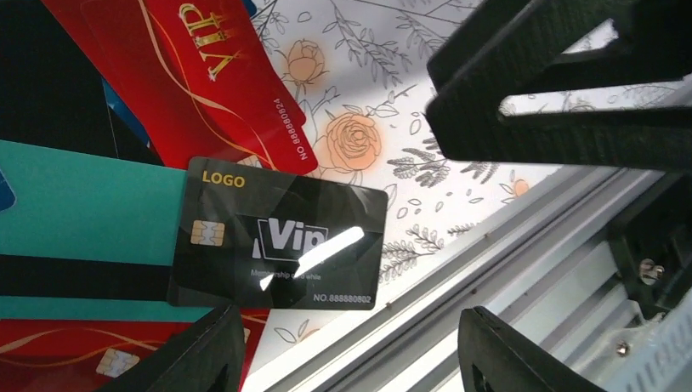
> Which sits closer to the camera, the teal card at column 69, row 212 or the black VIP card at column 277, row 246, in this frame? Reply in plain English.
Between the teal card at column 69, row 212 and the black VIP card at column 277, row 246, the one closer to the camera is the teal card.
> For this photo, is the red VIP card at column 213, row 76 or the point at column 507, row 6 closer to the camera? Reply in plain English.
Of the two, the red VIP card at column 213, row 76 and the point at column 507, row 6, the one nearest the camera is the point at column 507, row 6.
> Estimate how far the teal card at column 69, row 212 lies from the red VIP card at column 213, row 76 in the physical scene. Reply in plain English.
The red VIP card at column 213, row 76 and the teal card at column 69, row 212 sit about 0.068 m from each other.
